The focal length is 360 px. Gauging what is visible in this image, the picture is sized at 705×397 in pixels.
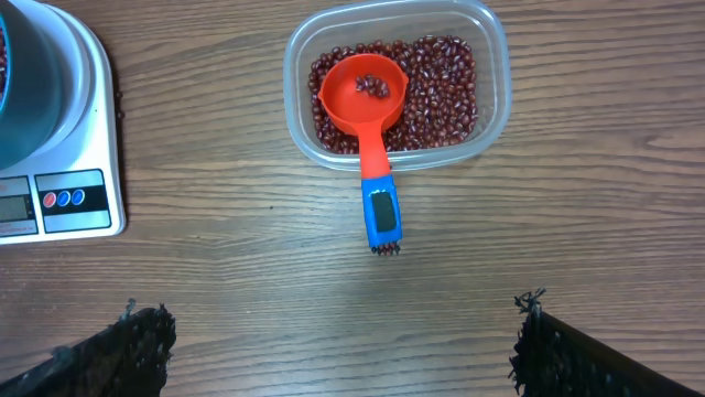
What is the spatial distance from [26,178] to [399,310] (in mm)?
364

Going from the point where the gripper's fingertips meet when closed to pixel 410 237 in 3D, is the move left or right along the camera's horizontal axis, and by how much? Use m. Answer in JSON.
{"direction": "right", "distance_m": 0.055}

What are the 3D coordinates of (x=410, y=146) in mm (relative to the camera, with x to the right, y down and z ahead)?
(51, -42, 298)

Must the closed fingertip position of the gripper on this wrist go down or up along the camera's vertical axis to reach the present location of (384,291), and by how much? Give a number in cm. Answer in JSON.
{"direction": "down", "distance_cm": 5.0}

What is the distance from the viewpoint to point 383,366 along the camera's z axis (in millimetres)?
321

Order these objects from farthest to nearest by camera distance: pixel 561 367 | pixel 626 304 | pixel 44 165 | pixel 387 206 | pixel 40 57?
pixel 44 165, pixel 626 304, pixel 40 57, pixel 387 206, pixel 561 367

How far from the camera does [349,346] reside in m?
0.324

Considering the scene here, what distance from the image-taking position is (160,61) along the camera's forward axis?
343 mm

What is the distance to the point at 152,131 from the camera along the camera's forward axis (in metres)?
0.343

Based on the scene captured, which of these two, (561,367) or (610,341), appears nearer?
(561,367)

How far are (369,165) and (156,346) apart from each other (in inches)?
7.02

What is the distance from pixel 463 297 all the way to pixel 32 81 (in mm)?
381

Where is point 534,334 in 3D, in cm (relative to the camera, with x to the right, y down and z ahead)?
(4.6, 3.5, 8.9)

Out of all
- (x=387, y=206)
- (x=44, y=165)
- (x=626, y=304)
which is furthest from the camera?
(x=44, y=165)

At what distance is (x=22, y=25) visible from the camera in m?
0.264

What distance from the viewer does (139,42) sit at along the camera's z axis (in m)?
0.345

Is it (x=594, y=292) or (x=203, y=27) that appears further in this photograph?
(x=203, y=27)

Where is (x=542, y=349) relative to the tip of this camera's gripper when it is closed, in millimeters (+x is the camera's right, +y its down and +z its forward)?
(47, 2, -9)

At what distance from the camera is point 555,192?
311 mm

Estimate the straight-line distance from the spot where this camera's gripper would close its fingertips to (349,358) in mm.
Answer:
255

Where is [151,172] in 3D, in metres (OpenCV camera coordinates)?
(-0.190, -0.023, 0.342)

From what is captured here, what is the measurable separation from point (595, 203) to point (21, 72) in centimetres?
45.8

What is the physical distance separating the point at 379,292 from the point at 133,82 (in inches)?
12.17

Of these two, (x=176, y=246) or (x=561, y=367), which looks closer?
(x=561, y=367)

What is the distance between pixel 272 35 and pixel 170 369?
33.1 cm

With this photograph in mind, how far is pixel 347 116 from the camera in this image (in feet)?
0.949

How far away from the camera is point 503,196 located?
0.314 metres
